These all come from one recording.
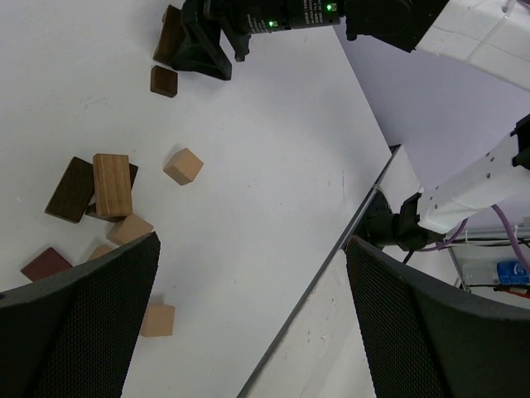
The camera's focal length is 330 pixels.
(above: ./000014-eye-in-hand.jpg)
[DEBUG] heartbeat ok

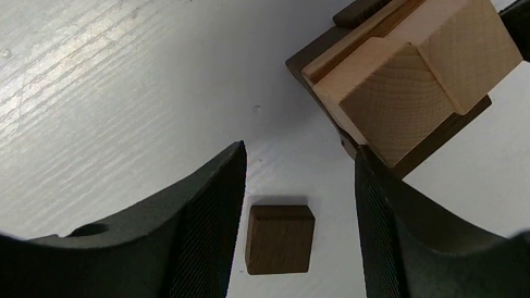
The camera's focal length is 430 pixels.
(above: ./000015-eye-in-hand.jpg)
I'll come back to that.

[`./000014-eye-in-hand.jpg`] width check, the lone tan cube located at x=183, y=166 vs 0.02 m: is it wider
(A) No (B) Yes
B
